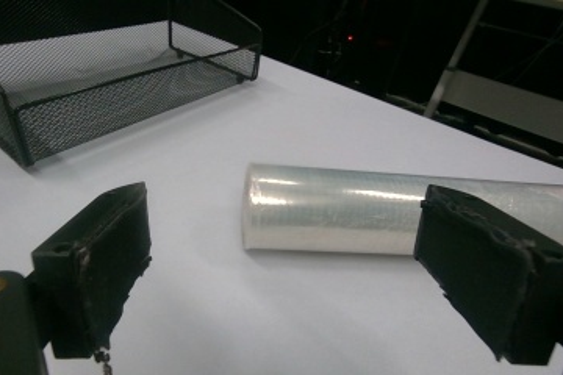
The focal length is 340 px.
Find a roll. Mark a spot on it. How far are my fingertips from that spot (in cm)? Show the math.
Where the fingertips would meet: at (275, 207), depth ≈ 11.2 cm
Roll: at (340, 207), depth ≈ 21.7 cm
Ahead = object depth - fingertip depth = 21.7 - 11.2 = 10.5 cm
Right of the fingertips ≈ 5.0 cm
Down from the fingertips ≈ 0.6 cm
Straight-line distance = √(ahead² + right² + down²) = √(10.5² + 5.0² + 0.6²) = 11.6 cm
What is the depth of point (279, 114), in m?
0.415
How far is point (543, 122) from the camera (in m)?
1.480
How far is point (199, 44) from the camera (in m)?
0.499
